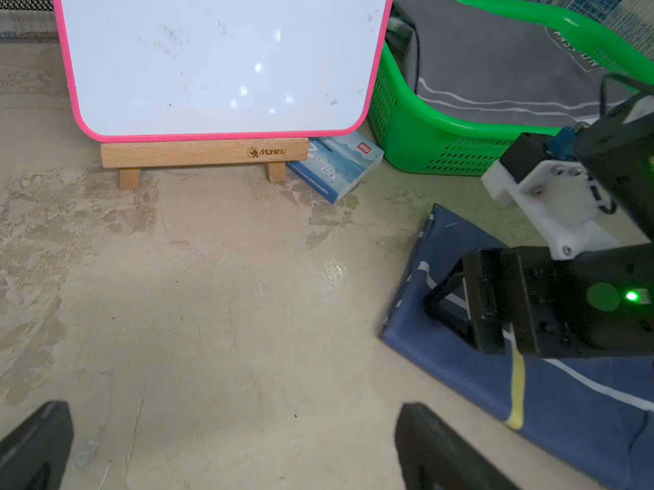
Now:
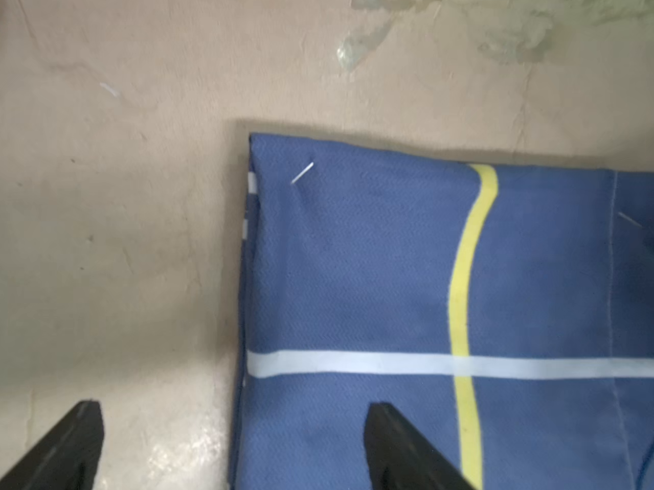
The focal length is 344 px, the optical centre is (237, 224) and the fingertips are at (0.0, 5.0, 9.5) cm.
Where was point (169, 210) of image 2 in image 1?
[221, 307]
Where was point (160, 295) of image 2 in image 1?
[214, 350]
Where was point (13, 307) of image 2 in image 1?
[139, 350]
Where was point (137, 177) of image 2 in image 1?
[206, 290]
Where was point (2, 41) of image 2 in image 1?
[153, 231]
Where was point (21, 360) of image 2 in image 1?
[138, 380]
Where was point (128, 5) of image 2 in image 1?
[207, 219]
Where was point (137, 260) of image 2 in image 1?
[203, 331]
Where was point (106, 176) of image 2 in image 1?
[191, 289]
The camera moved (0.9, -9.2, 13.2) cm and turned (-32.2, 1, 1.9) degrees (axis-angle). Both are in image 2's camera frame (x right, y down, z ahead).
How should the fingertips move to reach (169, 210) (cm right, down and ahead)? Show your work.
Same point in image 1: (221, 307)
Lens distortion: small, but non-square pixels can throw off triangulation
Depth ≈ 14.5 cm
Right of the camera = (x - centre x) * depth / focal length = (169 - 237) * 14.5 / 344 = -2.9 cm
Down from the camera = (y - centre y) * depth / focal length = (210 - 224) * 14.5 / 344 = -0.6 cm
From the fingertips = (right, down, depth) - fingertips = (-2.9, -0.6, 14.5) - (0.0, 5.0, 9.5) = (-2.9, -5.6, 5.0) cm
Between the fingers? no
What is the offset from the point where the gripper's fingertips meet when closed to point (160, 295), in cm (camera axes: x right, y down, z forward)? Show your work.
Same point in image 1: (214, 350)
Lens distortion: small
Without the rotation = (214, 350) rotated by (32.2, -1, -1.9) degrees = (210, 151)
Shift in y = 151 - 295 = -144 px
Pixels from centre = 151 - 224 = -73 px
Depth = (focal length * move down - pixels from centre * move ahead) / shift = (344 * (-9.2) - (-73) * 13.2) / (-144) = (-3164.8 - (-963.6)) / (-144) = -2201.2 / (-144) = 15.3 cm
Right of the camera ≈ -3.4 cm
Down from the camera ≈ 2.9 cm
From the fingertips = (right, down, depth) - fingertips = (-3.4, 2.9, 15.3) - (0.0, 5.0, 9.5) = (-3.4, -2.1, 5.8) cm
Between the fingers? no
